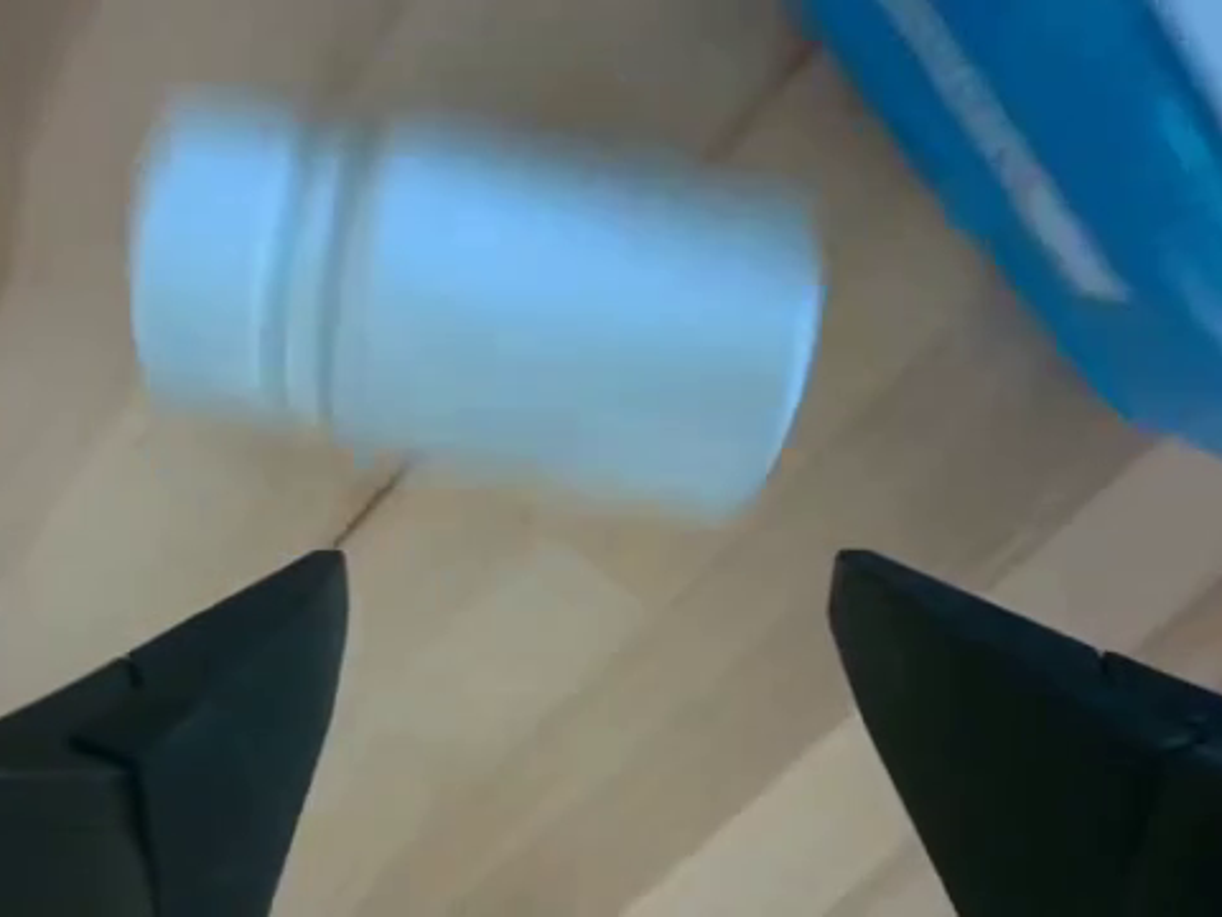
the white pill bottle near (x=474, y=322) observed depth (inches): 3
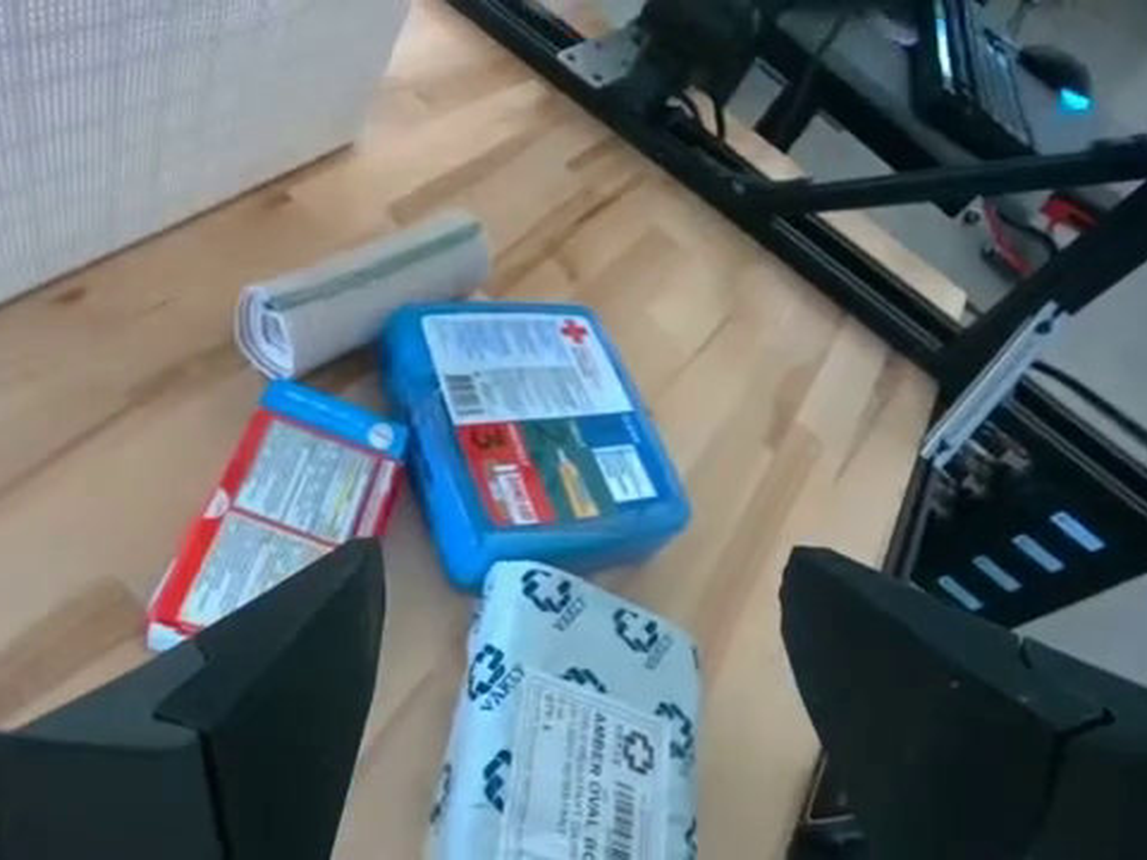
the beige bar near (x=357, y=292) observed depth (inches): 16
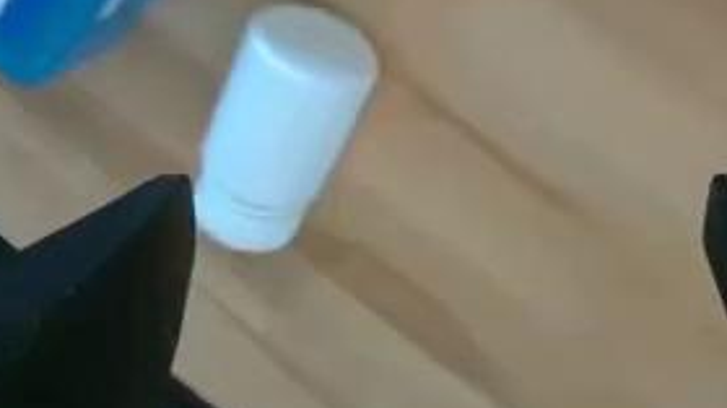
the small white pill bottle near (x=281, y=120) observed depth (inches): 9
